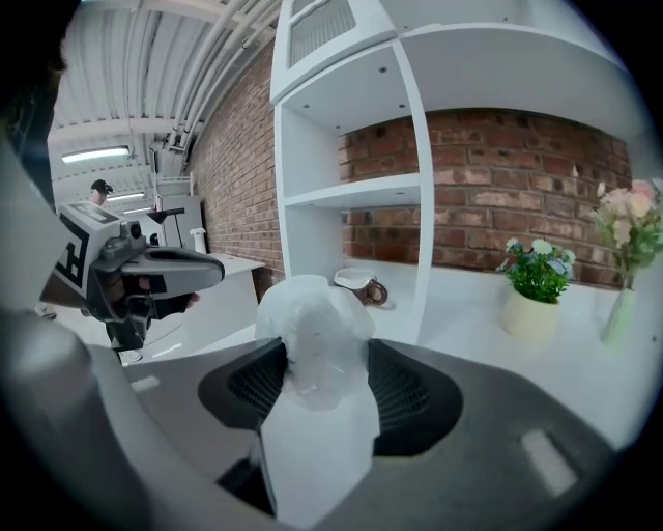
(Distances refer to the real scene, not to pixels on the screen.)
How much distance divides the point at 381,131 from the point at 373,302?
53.0 cm

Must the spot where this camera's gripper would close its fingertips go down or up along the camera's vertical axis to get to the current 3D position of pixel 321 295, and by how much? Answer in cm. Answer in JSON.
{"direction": "up", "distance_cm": 3.3}

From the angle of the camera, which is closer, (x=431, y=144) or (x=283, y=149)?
(x=283, y=149)

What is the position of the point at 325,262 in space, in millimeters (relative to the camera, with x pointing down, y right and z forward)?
(0, -10, 447)

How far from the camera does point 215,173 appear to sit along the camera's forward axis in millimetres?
1267

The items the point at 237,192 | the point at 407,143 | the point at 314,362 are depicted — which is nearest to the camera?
the point at 314,362

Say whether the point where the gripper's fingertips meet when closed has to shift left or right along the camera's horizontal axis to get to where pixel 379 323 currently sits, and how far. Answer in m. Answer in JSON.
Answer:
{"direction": "right", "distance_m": 0.102}

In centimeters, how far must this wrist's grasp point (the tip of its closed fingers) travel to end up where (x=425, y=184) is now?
19.5

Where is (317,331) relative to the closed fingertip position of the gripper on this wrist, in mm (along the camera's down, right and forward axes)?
(-14, 0, -22)

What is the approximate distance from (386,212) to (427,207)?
1.131 ft

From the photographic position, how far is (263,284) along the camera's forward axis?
3.532 feet

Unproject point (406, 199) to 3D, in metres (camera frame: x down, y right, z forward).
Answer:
(-0.131, 0.160, 0.294)

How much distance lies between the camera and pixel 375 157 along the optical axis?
17.83 inches

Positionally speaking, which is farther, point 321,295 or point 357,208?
point 357,208

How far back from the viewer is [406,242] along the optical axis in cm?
46.9

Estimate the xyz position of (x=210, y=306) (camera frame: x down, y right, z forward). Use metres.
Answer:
(0.229, -0.620, 0.691)

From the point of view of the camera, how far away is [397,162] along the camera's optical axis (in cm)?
42.0

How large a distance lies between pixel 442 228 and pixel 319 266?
376 millimetres

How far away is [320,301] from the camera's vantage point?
0.305ft

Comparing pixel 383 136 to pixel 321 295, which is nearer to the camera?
pixel 321 295

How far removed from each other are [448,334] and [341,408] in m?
0.223

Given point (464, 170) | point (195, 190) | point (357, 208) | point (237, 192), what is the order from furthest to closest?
point (195, 190), point (237, 192), point (357, 208), point (464, 170)

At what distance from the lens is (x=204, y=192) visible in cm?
160.9

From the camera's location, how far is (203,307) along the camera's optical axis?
0.662 m

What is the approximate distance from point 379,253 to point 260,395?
1.724ft

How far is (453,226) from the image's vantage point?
376 mm

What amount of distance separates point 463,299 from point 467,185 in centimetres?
31.1
